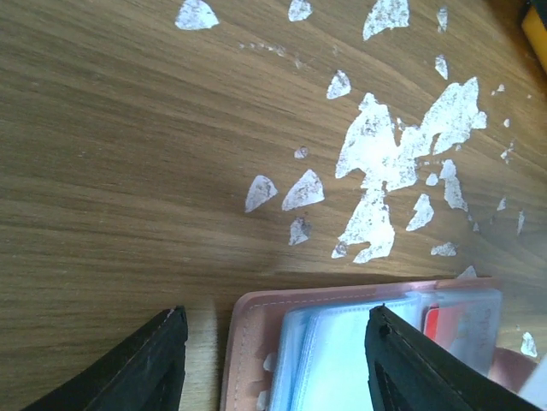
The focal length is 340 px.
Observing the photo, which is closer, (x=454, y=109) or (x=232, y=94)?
(x=232, y=94)

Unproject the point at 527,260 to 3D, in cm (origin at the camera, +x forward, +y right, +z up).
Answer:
(19.9, 15.3, -3.1)

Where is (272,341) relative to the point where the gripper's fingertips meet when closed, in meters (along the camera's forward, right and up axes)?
(0.011, -0.001, -0.008)

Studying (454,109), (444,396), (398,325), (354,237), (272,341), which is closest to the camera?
(444,396)

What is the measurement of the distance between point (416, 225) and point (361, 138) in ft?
0.162

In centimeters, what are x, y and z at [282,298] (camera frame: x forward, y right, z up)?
(10.7, 0.3, -2.8)

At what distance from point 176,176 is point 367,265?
8.2cm

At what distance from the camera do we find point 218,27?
9.3 cm

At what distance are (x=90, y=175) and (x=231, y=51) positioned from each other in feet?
0.169

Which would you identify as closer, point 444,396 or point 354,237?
point 444,396

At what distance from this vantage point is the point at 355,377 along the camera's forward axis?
12.0cm

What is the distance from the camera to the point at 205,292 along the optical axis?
101 mm

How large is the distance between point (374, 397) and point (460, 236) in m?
0.104

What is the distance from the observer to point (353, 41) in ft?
0.382

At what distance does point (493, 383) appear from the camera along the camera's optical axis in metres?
0.056

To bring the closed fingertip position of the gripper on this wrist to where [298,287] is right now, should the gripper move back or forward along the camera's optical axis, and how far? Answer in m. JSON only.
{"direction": "forward", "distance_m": 0.022}

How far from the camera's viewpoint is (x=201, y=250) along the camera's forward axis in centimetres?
9.9

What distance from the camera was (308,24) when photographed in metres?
0.107

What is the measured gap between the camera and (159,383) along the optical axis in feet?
0.266

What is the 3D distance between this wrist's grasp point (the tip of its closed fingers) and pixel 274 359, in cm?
1.8

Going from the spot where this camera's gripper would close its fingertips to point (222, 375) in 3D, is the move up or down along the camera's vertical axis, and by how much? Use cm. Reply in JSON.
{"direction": "down", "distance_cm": 1.9}

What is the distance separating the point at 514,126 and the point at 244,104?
15.5cm

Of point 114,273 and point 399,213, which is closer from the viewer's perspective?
point 114,273

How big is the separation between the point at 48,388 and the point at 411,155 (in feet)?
0.469

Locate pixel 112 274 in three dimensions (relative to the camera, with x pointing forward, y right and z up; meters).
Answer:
(0.088, -0.042, -0.017)

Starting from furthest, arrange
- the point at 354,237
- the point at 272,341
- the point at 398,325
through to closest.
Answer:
the point at 354,237, the point at 272,341, the point at 398,325

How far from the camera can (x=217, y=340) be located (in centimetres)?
10.5
